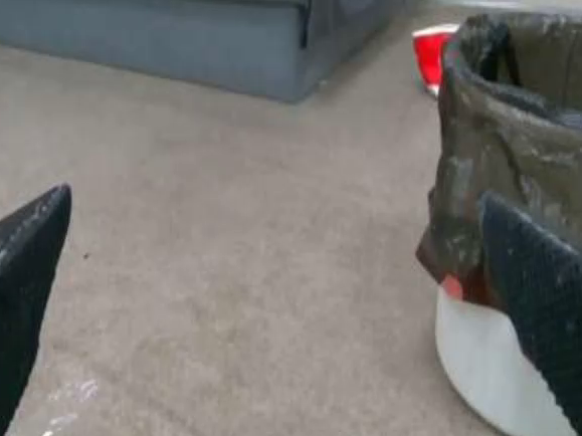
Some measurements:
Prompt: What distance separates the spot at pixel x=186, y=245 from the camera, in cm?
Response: Around 69.7 centimeters.

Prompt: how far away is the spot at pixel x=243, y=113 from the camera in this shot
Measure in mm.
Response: Around 1050 millimeters.

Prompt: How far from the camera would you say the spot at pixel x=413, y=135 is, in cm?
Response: Around 97.8 centimeters.

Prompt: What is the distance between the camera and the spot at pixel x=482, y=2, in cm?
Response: Around 160.0 centimeters.

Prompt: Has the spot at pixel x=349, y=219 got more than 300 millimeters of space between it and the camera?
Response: Yes.

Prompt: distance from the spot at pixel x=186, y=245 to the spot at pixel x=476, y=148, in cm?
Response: Around 40.7 centimeters.

